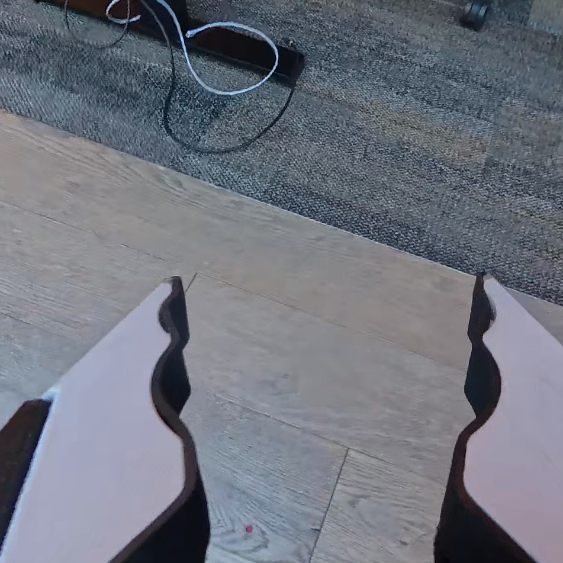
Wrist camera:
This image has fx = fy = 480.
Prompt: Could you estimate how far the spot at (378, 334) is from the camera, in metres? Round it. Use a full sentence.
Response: The estimated depth of the spot at (378, 334) from the camera is 0.69 metres.

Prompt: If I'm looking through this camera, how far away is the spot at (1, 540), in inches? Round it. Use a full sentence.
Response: From the lens, the spot at (1, 540) is about 3 inches away.

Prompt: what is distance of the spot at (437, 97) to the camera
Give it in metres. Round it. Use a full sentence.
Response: Looking through the camera, the spot at (437, 97) is about 0.98 metres away.

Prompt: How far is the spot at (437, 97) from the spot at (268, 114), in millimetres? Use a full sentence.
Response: The spot at (437, 97) and the spot at (268, 114) sit about 345 millimetres from each other.

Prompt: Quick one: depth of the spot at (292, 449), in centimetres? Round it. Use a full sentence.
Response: The spot at (292, 449) has a depth from the camera of 61 centimetres.

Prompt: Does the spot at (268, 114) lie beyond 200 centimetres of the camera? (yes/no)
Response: no

